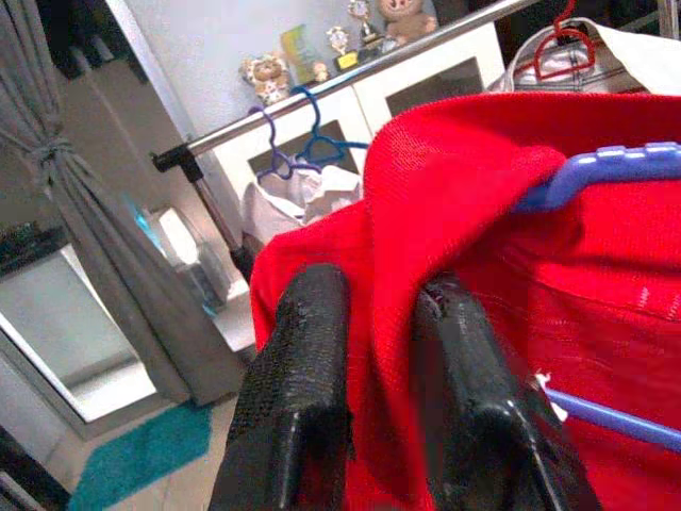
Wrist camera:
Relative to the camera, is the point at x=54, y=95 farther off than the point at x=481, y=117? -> yep
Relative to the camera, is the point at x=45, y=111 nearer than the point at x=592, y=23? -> nope
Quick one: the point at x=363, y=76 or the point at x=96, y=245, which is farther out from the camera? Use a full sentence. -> Ranking the point at x=96, y=245 and the point at x=363, y=76 by depth, the farther comes out as the point at x=96, y=245.
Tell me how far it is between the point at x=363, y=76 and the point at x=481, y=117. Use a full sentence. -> Between the point at x=363, y=76 and the point at x=481, y=117, the distance is 0.573 m.
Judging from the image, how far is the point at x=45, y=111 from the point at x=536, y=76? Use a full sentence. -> Going straight from the point at x=45, y=111 to the point at x=536, y=76 covers 1.129 m.
